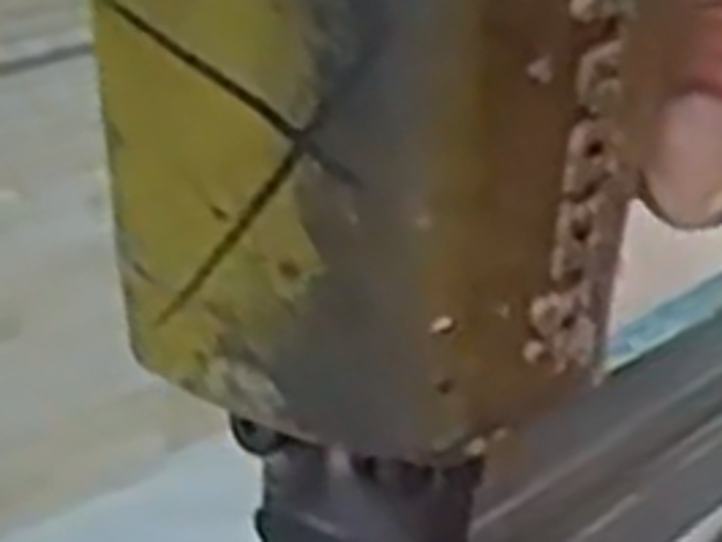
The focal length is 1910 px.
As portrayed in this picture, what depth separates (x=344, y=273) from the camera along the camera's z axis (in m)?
0.213

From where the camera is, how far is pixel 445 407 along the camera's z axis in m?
0.216

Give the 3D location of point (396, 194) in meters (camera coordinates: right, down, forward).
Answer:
(0.004, -0.008, 0.207)

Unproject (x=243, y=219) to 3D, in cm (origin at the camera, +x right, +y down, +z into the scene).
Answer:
(-1.3, -0.6, 21.7)

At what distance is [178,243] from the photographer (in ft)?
0.743

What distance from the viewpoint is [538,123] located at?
0.209 meters

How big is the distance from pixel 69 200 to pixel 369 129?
0.432 m

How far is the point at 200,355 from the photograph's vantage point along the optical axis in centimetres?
23.1

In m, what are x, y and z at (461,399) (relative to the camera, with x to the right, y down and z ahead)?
(0.011, 0.014, 0.216)

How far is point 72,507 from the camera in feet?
2.103

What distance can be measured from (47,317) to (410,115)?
0.438 m

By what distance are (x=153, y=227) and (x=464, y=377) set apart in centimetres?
4.3

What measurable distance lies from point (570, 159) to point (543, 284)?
0.049 feet

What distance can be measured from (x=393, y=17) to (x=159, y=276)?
5.1cm

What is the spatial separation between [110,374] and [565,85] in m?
0.446

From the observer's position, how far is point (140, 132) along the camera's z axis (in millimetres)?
226

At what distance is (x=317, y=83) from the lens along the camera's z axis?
0.205 meters

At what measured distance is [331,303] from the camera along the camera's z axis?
0.215 metres
